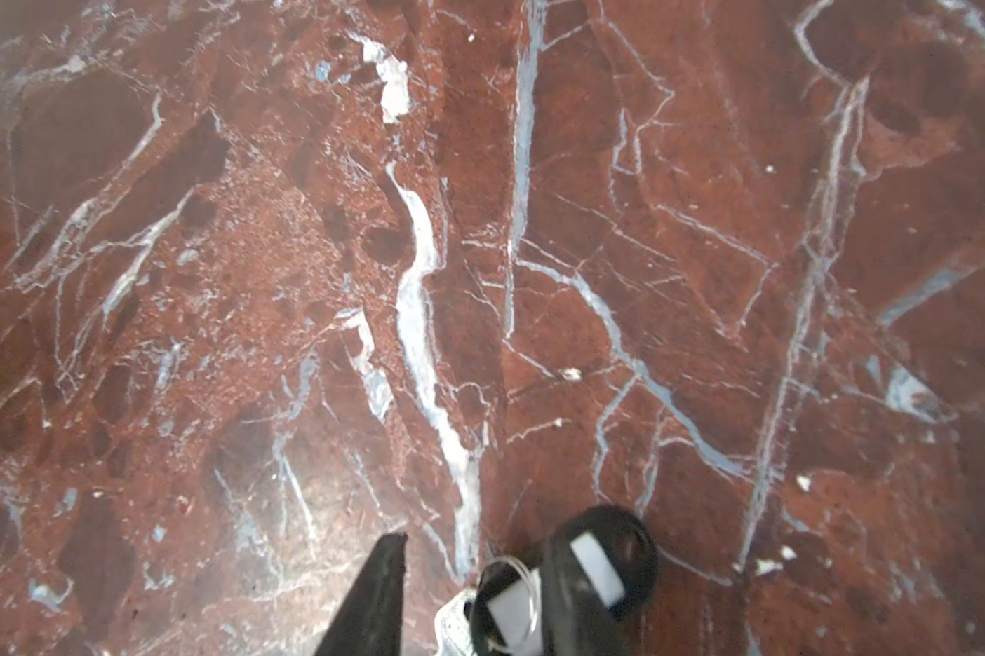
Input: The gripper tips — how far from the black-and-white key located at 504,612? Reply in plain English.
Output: The distance from the fingertips to the black-and-white key located at 504,612 is 27 millimeters.
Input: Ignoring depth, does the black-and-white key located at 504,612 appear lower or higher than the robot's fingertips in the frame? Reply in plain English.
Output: In the frame, the black-and-white key located at 504,612 appears lower than the robot's fingertips.
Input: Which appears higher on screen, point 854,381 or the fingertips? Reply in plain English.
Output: In the image, point 854,381 appears higher than the fingertips.
